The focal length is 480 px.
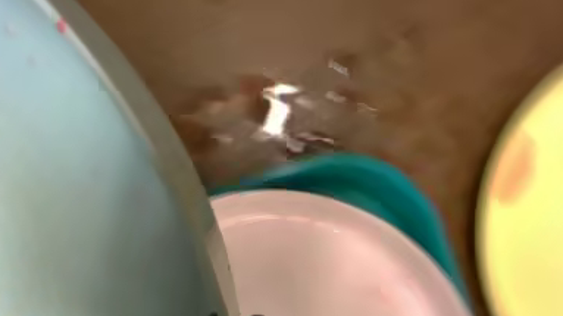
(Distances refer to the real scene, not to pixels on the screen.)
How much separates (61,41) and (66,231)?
1.61 inches

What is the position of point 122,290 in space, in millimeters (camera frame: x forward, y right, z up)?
(101, -35, -29)

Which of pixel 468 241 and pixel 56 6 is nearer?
pixel 56 6

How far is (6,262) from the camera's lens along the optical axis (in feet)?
0.354

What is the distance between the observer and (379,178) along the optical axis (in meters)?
0.215

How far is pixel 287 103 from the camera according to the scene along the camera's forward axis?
23.0cm

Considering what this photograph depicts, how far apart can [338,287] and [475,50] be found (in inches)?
5.02

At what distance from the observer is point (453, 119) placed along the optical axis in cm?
23.2

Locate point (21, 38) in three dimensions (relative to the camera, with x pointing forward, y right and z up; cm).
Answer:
(8.6, -4.9, 2.3)

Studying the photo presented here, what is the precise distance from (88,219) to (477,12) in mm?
207

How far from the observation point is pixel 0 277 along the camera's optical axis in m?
0.110

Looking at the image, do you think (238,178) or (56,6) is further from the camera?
(238,178)

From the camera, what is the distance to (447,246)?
0.217m

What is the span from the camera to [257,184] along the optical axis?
217mm

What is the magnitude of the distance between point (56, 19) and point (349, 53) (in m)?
0.168

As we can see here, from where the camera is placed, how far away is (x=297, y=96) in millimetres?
231

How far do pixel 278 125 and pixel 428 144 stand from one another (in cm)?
7.1

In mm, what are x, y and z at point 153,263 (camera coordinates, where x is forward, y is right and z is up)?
(97, -27, -22)

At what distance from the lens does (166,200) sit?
91 mm

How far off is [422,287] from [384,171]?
53mm

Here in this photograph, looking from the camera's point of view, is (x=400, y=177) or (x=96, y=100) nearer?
(x=96, y=100)
